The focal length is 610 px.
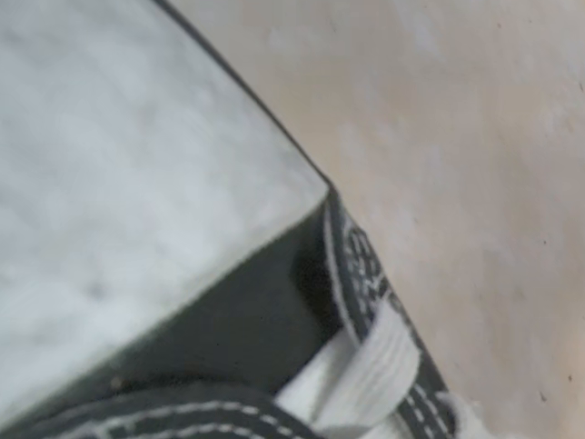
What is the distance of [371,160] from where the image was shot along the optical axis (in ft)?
0.56

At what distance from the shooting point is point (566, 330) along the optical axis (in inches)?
7.88

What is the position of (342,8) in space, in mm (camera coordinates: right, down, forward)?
(16, -52, 184)

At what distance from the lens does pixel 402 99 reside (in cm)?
18.7

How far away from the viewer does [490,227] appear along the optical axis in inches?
7.58

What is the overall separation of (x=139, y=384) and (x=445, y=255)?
0.12 meters

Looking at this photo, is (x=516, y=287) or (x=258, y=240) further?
(x=516, y=287)

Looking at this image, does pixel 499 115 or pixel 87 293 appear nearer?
pixel 87 293

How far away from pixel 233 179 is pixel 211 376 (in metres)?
0.02

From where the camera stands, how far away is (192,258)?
8.1cm

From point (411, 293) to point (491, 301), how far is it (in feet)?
0.12

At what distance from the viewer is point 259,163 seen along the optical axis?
9.3cm

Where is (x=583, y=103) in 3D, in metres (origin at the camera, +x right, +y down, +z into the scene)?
(0.130, -0.052, 0.268)

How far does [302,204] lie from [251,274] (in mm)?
15

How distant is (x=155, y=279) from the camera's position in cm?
7.8

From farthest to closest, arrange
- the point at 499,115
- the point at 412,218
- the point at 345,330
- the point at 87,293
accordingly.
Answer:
the point at 499,115 → the point at 412,218 → the point at 345,330 → the point at 87,293

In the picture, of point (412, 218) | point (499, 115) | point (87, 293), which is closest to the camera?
point (87, 293)

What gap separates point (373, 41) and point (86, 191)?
0.13 metres

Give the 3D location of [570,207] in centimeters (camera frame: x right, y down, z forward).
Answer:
(10.8, -0.7, 23.1)

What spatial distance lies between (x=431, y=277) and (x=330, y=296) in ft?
0.26

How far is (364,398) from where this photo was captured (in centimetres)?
8.8

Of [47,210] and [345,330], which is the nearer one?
[47,210]

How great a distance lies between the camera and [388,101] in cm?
18.3
